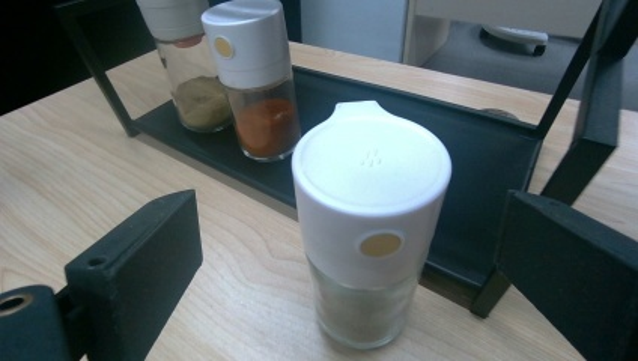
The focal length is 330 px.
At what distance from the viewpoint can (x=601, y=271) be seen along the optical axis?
6.5 cm

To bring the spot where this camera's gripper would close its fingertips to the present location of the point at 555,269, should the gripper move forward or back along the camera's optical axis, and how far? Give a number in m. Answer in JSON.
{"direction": "back", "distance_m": 0.036}

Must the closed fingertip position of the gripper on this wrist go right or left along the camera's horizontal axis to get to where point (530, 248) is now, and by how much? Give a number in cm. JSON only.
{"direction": "right", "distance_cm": 4.6}

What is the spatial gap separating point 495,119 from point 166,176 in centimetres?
34.8

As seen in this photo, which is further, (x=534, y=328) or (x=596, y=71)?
(x=534, y=328)

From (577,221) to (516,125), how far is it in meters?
0.304

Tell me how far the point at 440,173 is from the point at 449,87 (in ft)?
1.178

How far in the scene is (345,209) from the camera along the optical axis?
0.115 m

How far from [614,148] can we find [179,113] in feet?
1.176

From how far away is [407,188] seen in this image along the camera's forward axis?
0.393 feet

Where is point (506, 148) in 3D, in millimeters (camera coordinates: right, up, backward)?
(183, 32, -317)

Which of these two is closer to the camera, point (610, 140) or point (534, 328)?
point (610, 140)

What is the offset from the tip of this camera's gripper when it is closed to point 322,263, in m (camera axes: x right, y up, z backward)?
(-0.007, -0.030, -0.033)

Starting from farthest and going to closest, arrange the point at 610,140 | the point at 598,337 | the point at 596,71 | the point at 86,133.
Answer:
the point at 86,133, the point at 596,71, the point at 610,140, the point at 598,337

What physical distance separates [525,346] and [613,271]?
0.585ft

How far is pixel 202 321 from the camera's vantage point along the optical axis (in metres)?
0.224

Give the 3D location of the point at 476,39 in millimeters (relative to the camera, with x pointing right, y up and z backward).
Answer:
(1005, 899, -2077)

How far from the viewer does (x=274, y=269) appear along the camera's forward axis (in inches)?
9.91

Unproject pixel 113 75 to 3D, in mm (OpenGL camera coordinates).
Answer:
(-339, 173, -538)

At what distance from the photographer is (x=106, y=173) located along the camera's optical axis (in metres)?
0.345

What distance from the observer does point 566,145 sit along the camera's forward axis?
1.117 ft

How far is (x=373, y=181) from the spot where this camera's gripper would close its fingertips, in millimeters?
18

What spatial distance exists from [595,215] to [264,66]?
0.984 ft

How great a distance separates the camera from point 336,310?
17.4 centimetres

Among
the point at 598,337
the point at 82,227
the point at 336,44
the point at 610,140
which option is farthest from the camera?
the point at 336,44

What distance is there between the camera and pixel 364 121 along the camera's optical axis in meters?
0.151
